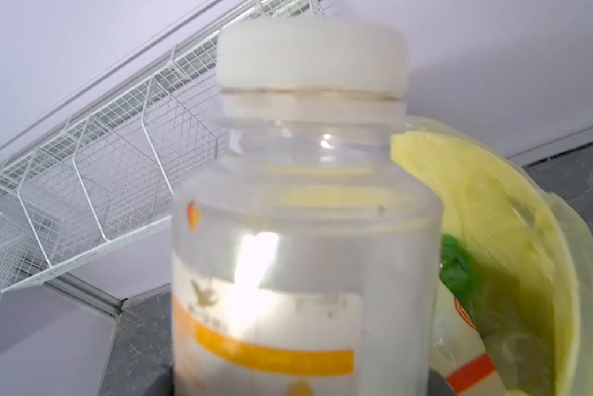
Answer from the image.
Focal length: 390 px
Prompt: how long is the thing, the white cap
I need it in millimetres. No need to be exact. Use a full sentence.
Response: Judging from the image, the white cap is about 36 millimetres long.

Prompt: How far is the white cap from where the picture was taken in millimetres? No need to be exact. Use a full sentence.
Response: Looking through the camera, the white cap is about 67 millimetres away.

